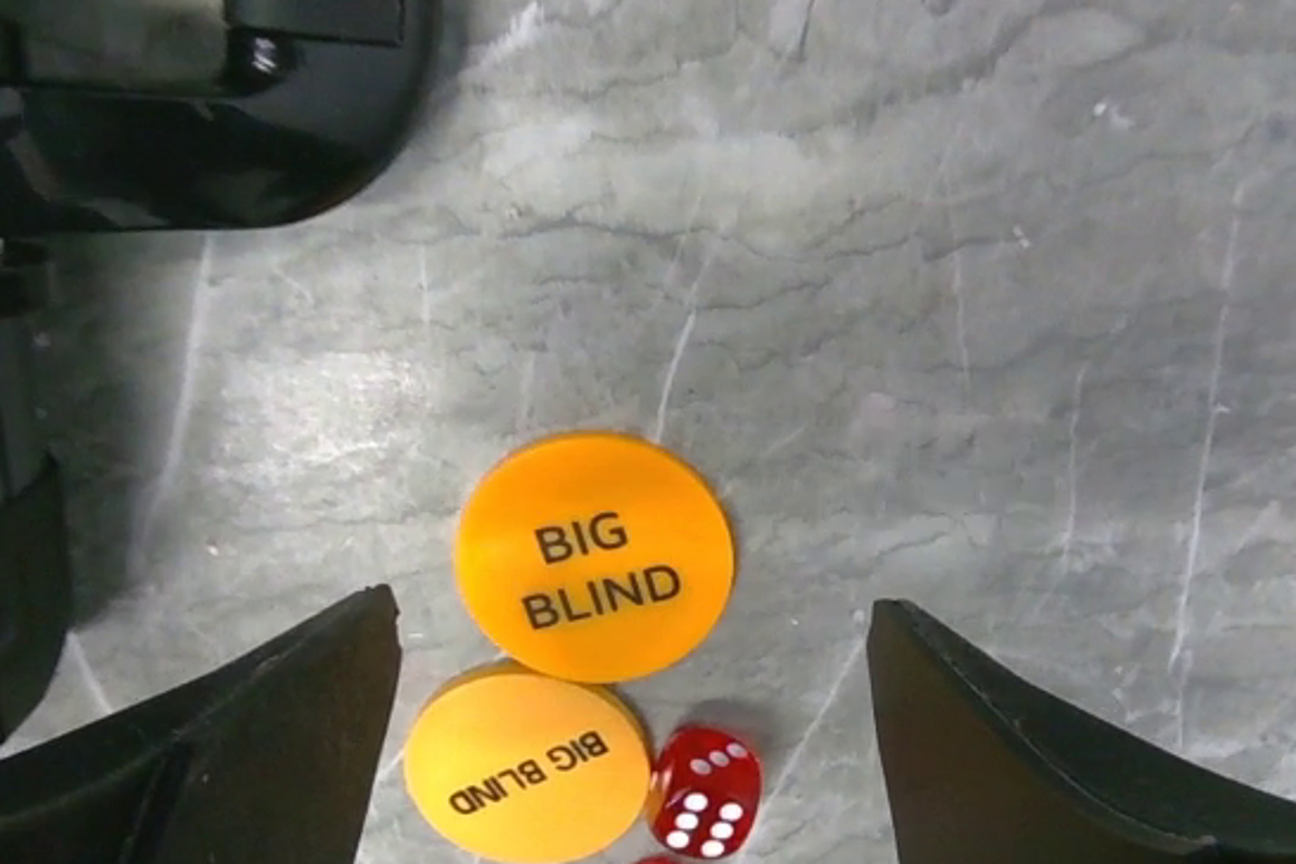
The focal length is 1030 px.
Query: Looking at the picture, what's the actual width of the yellow disc at pixel (589, 537), in cm?
Result: 4.9 cm
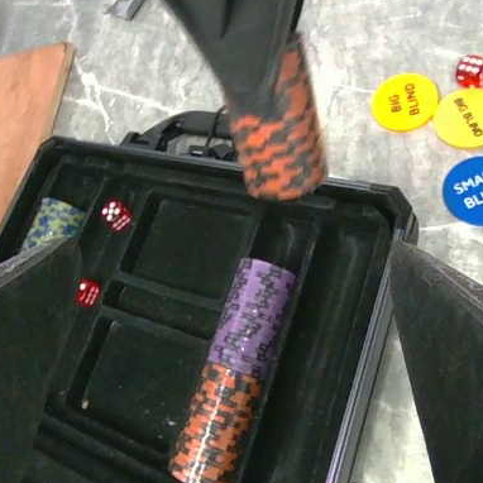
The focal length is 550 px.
Query: Looking at the picture, what's the actual width of the yellow BIG BLIND button at pixel (406, 96), in cm?
Result: 4.8 cm
